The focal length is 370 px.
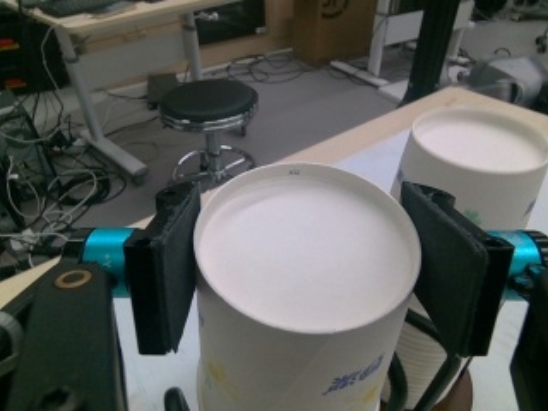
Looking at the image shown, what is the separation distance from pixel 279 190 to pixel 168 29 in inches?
75.42

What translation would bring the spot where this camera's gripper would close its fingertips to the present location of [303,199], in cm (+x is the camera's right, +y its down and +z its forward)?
(0.0, -0.9, -2.2)

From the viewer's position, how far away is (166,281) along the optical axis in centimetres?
7.3

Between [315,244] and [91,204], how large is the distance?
5.130ft

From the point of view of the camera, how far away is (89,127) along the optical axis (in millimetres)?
1624

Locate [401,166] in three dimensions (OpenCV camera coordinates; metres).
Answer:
(0.057, -0.017, 0.167)

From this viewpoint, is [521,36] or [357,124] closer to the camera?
[357,124]

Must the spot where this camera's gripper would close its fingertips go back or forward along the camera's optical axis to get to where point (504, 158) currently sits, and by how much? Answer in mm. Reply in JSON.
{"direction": "forward", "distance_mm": 29}

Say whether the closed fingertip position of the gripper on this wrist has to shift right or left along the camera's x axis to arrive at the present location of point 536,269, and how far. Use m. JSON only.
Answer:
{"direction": "right", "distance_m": 0.045}

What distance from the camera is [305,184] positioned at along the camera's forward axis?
95 mm

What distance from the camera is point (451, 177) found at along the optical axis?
144mm

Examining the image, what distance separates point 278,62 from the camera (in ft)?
8.64

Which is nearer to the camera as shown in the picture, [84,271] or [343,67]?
[84,271]

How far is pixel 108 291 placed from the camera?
0.07 m

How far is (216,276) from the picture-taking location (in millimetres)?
77

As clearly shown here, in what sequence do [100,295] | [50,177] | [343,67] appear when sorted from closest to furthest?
[100,295]
[50,177]
[343,67]

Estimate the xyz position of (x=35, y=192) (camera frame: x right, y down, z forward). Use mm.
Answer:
(-897, -48, 1370)

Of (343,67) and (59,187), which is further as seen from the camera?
(343,67)

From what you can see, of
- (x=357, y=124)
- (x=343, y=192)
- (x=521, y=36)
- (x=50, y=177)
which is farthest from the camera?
(x=521, y=36)

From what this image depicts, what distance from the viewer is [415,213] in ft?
0.32

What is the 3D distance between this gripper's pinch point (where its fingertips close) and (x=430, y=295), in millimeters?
41

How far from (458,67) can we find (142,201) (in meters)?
2.02

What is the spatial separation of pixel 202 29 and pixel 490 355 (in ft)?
8.44

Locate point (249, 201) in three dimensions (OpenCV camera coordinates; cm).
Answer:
(-0.6, -0.1, 9.1)

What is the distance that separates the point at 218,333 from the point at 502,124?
0.501ft

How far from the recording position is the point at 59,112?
206.4cm

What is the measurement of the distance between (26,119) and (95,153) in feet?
1.35
